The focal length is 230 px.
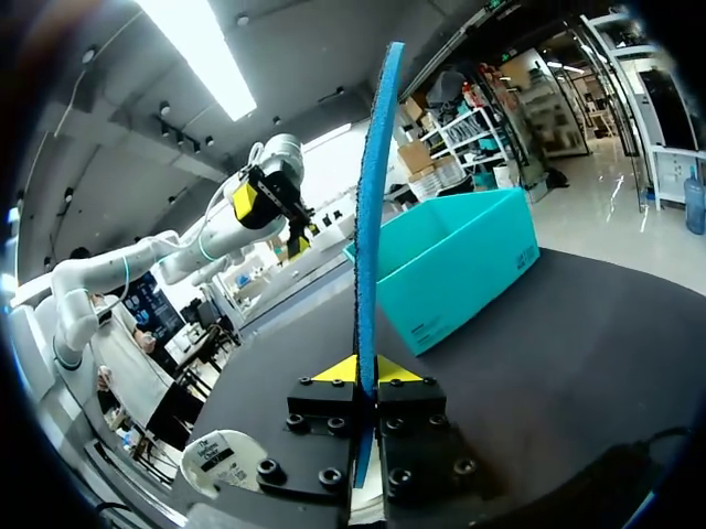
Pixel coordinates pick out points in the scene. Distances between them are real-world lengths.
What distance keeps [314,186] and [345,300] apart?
423.3 centimetres

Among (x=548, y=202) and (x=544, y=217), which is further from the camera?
(x=548, y=202)

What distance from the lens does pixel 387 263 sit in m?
0.668

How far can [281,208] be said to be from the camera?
1.098 ft

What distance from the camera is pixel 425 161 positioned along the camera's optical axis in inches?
94.45

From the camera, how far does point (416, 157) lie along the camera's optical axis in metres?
2.384

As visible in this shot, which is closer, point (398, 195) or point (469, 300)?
point (469, 300)

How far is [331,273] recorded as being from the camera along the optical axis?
3.925ft

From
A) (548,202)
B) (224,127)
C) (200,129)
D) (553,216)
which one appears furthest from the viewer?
(224,127)

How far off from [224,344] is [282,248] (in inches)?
89.66

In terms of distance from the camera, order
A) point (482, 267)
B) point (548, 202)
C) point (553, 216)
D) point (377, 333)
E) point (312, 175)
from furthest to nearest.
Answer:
point (312, 175)
point (548, 202)
point (553, 216)
point (377, 333)
point (482, 267)

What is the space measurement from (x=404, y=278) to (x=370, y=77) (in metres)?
5.371

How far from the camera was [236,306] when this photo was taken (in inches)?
76.93

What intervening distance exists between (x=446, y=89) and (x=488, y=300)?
3246mm

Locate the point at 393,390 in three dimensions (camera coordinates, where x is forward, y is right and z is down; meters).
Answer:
(0.077, 0.009, 0.044)

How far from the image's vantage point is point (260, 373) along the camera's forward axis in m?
0.549

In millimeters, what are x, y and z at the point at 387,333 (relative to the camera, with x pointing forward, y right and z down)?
(432, 37, 118)

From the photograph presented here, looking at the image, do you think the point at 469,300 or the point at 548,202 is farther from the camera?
the point at 548,202

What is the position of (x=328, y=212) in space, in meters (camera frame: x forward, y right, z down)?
(3.927, -0.702, -1.038)

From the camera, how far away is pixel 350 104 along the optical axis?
13.420 ft

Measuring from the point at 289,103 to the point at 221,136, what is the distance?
1.430 metres

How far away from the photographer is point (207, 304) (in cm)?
191.5

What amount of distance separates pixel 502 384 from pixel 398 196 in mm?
3324
